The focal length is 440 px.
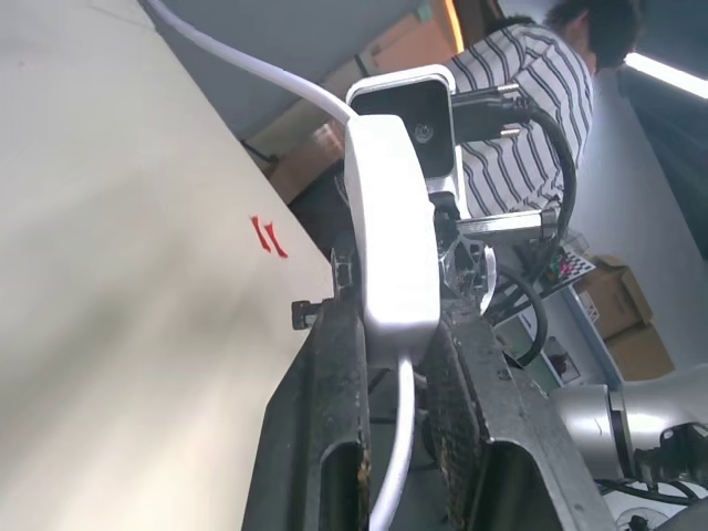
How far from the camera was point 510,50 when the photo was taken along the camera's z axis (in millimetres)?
947

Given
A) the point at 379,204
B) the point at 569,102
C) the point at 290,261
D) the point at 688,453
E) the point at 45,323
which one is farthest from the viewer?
the point at 569,102

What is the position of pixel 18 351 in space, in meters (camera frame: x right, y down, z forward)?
(-0.137, 0.034, 0.175)

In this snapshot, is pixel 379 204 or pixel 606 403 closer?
pixel 379 204

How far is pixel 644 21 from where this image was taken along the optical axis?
3.216 ft

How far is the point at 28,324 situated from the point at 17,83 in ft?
0.573

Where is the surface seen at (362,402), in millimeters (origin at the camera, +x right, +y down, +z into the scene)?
(1, 20, 65)

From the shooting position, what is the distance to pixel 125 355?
0.729ft

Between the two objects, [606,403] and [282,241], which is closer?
[606,403]

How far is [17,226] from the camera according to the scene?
208mm

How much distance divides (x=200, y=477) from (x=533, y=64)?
101.1 centimetres

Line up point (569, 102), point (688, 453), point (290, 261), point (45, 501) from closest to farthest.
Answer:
1. point (45, 501)
2. point (688, 453)
3. point (290, 261)
4. point (569, 102)

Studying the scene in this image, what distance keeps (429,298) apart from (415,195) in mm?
22

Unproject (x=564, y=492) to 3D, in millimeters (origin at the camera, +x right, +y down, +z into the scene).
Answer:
(27, 29, 56)

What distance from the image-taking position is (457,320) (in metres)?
0.078

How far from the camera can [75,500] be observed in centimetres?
16.4

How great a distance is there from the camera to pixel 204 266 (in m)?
0.332

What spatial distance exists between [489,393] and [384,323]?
22 mm

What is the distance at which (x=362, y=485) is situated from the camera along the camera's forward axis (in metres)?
0.062

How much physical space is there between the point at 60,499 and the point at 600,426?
310mm

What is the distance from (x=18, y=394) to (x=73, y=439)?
0.028 metres

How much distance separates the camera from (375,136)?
0.098 metres

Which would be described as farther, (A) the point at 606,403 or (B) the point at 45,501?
(A) the point at 606,403
